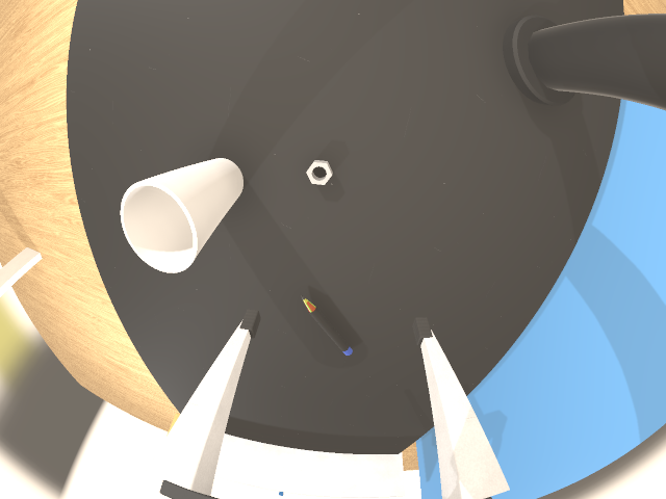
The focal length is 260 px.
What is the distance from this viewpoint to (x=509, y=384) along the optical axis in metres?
0.388

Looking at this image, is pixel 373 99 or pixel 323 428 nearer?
pixel 373 99

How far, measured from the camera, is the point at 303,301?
11.83 inches

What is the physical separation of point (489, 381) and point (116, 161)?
2.491ft

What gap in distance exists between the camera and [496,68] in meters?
0.158

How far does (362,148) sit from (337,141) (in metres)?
0.022

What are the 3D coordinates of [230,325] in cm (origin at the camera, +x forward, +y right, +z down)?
(33.4, -14.3, 10.7)

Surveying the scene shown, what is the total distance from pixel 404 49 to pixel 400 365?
0.395 meters

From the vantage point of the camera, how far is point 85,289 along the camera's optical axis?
1.298m

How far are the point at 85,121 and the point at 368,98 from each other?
33.6 cm

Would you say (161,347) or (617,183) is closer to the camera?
(617,183)

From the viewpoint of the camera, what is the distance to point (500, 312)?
29.9 cm

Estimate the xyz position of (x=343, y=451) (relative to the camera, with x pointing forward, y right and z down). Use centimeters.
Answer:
(62.2, 3.3, 61.4)

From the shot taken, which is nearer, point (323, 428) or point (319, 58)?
point (319, 58)

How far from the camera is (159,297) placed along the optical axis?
31.9 cm

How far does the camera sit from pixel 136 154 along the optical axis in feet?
0.701

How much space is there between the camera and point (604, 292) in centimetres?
22.3

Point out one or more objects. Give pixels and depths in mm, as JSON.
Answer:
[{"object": "nut", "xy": [314, 177], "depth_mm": 220}, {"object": "cup", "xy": [167, 220], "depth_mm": 180}]
